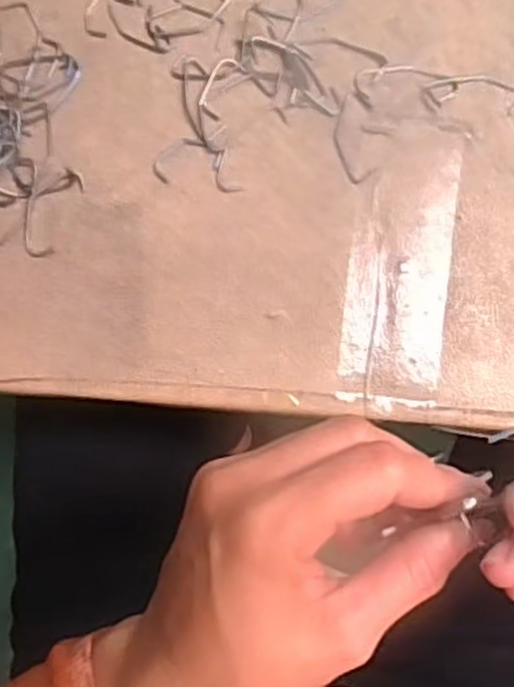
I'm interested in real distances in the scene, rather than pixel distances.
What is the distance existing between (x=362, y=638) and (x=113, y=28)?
0.293m

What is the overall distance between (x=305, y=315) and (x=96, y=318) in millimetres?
97

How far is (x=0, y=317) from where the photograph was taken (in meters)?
0.353

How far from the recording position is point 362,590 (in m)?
0.231

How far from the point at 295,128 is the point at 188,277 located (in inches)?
3.36

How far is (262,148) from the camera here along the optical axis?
1.180ft

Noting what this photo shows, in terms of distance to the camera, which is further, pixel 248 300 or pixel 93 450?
pixel 93 450

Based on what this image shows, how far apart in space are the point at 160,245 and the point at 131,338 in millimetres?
45

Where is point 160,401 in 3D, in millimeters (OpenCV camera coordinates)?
(-45, 27, 351)

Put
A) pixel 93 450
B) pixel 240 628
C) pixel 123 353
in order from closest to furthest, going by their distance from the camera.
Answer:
pixel 240 628 → pixel 123 353 → pixel 93 450

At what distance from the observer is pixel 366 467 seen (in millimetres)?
225

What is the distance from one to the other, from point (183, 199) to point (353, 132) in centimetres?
8.4

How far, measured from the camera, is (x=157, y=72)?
364 millimetres

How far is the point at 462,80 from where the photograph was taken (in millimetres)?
364

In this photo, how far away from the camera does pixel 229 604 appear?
21.9 cm

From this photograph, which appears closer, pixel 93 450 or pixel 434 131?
pixel 434 131

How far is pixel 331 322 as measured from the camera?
0.355 meters

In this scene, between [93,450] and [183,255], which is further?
[93,450]

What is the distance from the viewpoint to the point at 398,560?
0.235 meters

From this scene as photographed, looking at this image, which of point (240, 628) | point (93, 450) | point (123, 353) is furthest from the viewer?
point (93, 450)

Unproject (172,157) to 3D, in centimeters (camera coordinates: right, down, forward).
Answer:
(-4.0, -8.7, 36.0)

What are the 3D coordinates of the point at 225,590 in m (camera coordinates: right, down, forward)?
(-0.009, 0.071, 0.219)

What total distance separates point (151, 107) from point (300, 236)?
0.094 m
